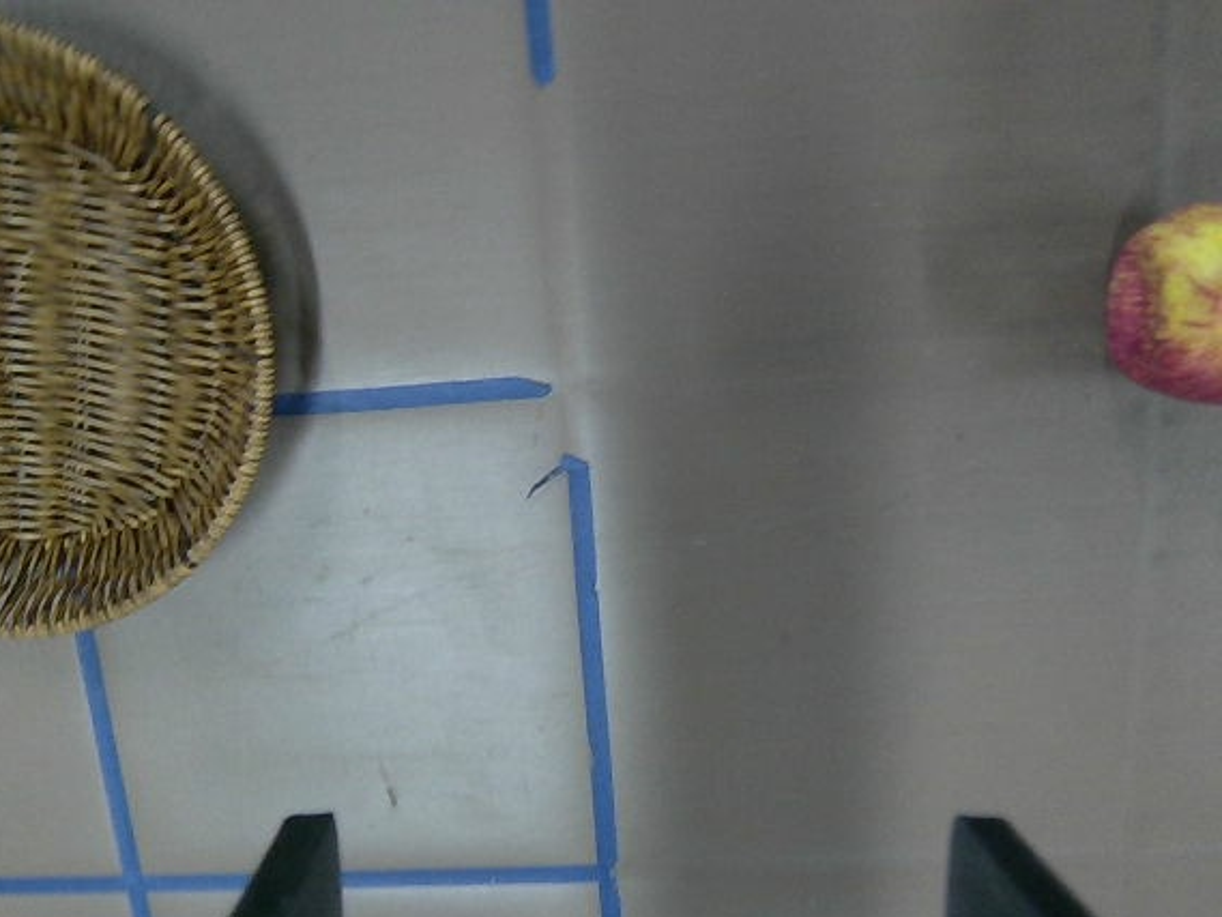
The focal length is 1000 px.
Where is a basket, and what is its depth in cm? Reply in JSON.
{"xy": [35, 215], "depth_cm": 40.4}
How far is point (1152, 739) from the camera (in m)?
0.439
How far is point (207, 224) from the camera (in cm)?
38.2
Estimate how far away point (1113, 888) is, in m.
0.456
